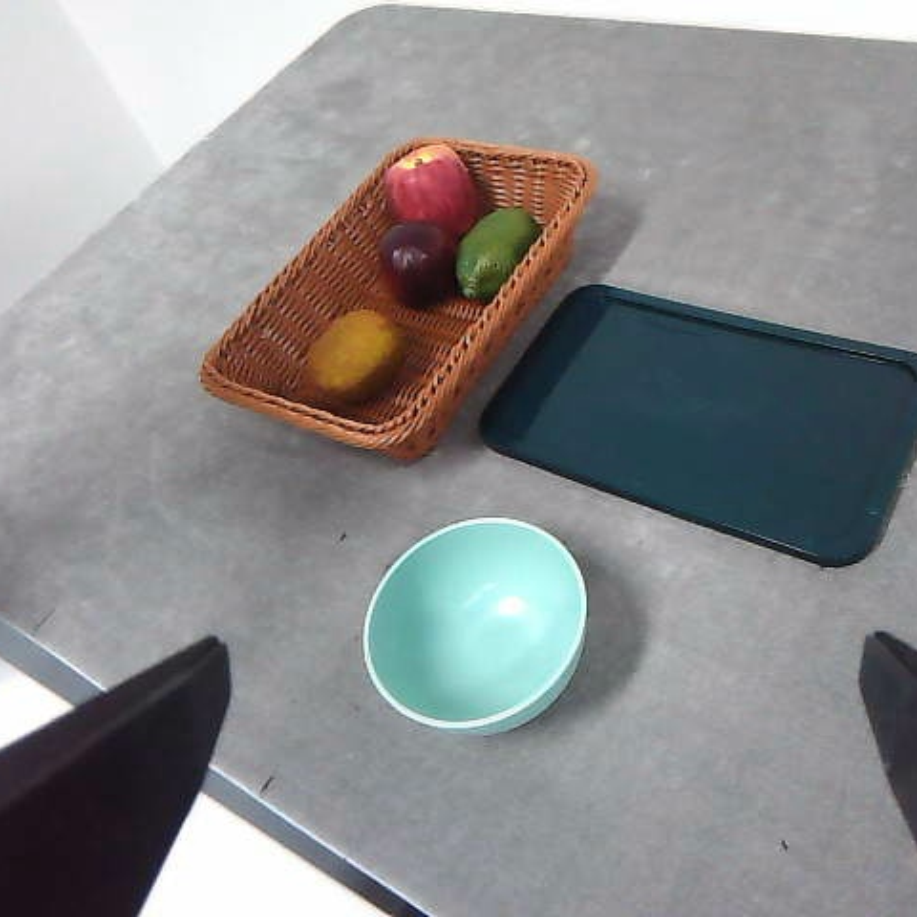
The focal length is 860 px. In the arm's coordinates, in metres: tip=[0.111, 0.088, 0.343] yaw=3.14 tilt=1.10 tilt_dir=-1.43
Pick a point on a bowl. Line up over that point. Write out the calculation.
Bowl: pixel (476, 623)
Where the gripper would land: below the image
Error right in the image ≈ -0.123 m
Error up in the image ≈ 0.191 m
Image right, in the arm's axes = (cos(yaw), sin(yaw)) = (cos(3.14), sin(3.14)) = (-1.000, 0.002)
Image up, in the arm's axes = (-sin(yaw), cos(yaw)) = (-0.002, -1.000)
Move = error right × image right + error up × image up = -0.123 × (-1.000, 0.002) + 0.191 × (-0.002, -1.000) = (0.123, -0.191) m
New position = tip + move = (0.111, 0.088) + (0.123, -0.191) = (0.234, -0.103) m
Distance to move = √(0.123² + (-0.191)²) = 0.227 m
Lined up before the move (within 0.02 m)? 0.227 ≥ 0.02, so no
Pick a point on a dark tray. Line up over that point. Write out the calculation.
Dark tray: pixel (713, 419)
Where the gripper would land: below the image
Error right in the image ≈ 0.027 m
Error up in the image ≈ 0.322 m
Image right, in the arm's axes = (cos(yaw), sin(yaw)) = (cos(3.14), sin(3.14)) = (-1.000, 0.002)
Image up, in the arm's axes = (-sin(yaw), cos(yaw)) = (-0.002, -1.000)
Move = error right × image right + error up × image up = 0.027 × (-1.000, 0.002) + 0.322 × (-0.002, -1.000) = (-0.028, -0.322) m
New position = tip + move = (0.111, 0.088) + (-0.028, -0.322) = (0.083, -0.234) m
Distance to move = √((-0.028)² + (-0.322)²) = 0.323 m
Lined up before the move (within 0.02 m)? 0.323 ≥ 0.02, so no
